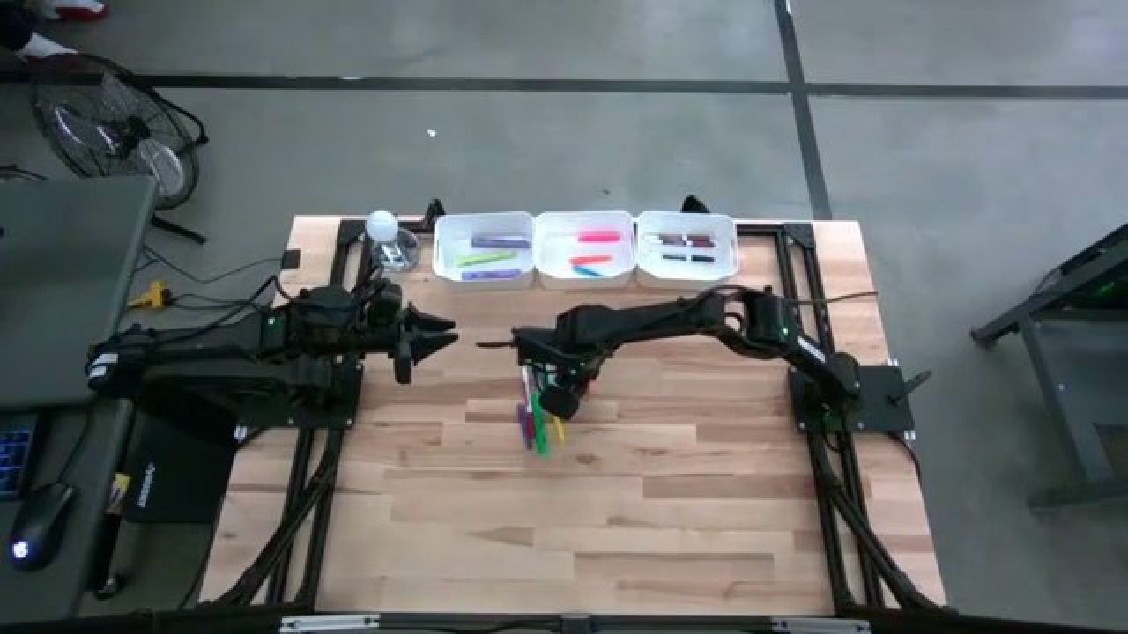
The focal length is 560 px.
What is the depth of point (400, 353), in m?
0.76
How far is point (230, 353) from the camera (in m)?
0.78
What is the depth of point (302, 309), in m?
0.72
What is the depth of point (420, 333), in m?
0.82
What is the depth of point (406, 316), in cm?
86.6
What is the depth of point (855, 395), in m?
0.91
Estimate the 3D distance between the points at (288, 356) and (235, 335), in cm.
7.8
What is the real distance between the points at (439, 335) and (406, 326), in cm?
6.9
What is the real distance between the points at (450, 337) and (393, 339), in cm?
8.3
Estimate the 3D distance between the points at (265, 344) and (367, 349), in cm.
13.2
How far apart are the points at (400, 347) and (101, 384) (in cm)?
42.7
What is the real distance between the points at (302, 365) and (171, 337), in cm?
19.0
